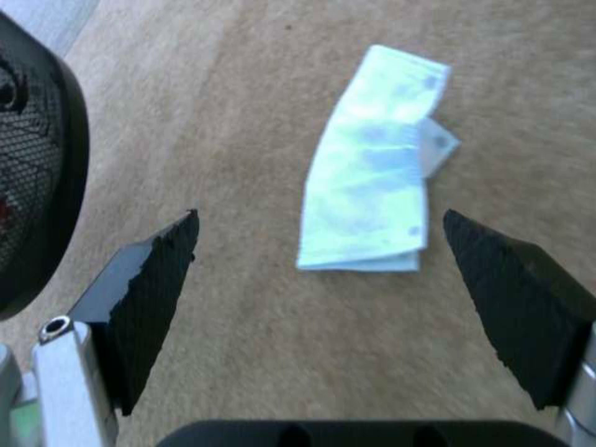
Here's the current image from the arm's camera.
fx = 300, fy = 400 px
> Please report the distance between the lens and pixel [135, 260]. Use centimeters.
8.6cm
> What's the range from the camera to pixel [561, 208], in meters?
0.148m
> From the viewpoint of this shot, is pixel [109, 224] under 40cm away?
Yes
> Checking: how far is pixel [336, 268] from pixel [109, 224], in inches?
10.4in
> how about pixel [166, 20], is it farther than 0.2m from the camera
Yes
